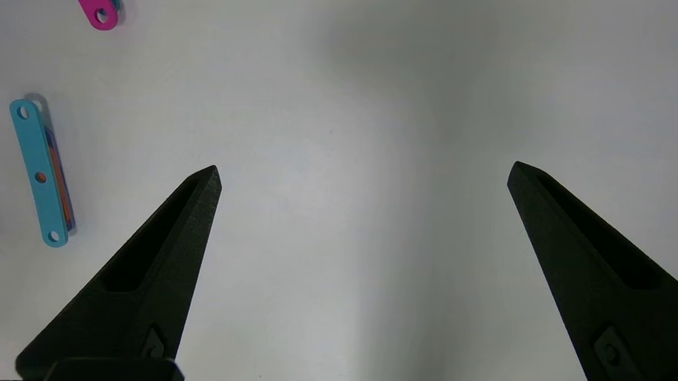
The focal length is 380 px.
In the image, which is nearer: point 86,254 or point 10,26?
point 10,26

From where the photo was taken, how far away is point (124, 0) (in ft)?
0.862

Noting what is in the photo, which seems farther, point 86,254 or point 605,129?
point 86,254

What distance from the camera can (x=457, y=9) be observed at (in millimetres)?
255

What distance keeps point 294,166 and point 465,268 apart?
16.1 cm

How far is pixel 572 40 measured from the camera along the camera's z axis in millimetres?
257

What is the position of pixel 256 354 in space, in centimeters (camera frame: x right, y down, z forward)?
(-7.6, 15.0, 34.3)

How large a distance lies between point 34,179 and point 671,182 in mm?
486

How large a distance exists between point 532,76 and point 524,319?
0.652 ft

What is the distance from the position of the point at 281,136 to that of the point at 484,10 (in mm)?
165

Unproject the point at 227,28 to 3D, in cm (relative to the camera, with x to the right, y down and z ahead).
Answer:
(-7.9, -11.4, 26.5)

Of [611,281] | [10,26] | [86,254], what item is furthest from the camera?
[86,254]

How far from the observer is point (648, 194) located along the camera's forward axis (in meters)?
0.284

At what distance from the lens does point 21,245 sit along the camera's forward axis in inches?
12.71

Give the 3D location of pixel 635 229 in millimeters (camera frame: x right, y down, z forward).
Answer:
(230, 30, 292)

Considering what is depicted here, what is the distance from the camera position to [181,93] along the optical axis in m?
0.279

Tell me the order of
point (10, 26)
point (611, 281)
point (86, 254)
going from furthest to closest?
point (86, 254), point (10, 26), point (611, 281)

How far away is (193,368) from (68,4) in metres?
0.317

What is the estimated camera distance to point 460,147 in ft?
0.922

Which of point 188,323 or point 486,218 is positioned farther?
point 188,323

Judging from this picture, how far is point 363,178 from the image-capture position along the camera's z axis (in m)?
0.291

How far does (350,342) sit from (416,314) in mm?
64

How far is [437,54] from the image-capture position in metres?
0.264
